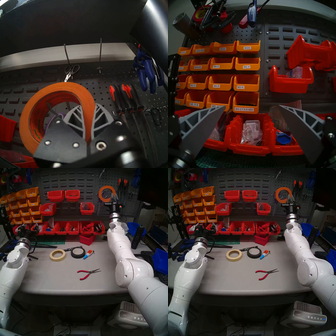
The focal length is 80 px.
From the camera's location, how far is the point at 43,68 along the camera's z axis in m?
0.424

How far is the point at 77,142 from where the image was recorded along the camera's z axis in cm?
5.8

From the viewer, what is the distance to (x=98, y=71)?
38.4 centimetres

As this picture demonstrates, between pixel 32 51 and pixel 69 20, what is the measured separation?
58.3cm

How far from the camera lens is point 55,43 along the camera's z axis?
52.8 cm

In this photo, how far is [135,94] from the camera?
0.850ft

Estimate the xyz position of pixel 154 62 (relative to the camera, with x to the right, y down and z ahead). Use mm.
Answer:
(231, -72, 232)

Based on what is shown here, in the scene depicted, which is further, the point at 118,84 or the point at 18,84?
the point at 18,84

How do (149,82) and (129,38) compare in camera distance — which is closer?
(149,82)

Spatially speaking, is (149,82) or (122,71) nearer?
(149,82)

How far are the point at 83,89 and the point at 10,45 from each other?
694mm

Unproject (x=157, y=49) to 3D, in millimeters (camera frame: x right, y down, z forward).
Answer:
(223, -105, 206)

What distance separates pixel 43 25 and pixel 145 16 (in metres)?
0.508

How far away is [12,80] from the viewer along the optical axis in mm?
386

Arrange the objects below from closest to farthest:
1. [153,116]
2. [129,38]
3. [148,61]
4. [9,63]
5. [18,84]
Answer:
[153,116] → [148,61] → [18,84] → [129,38] → [9,63]

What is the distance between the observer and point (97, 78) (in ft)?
1.177

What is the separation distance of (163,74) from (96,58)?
1.570ft

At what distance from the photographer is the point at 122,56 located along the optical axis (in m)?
0.639

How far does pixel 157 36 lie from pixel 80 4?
1.276ft

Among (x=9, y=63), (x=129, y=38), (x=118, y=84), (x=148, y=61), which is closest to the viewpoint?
(x=148, y=61)

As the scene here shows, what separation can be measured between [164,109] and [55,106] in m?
0.398

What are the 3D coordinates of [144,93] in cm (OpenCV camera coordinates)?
(23.7, 3.7, 29.3)

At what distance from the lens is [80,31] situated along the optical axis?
0.474 m
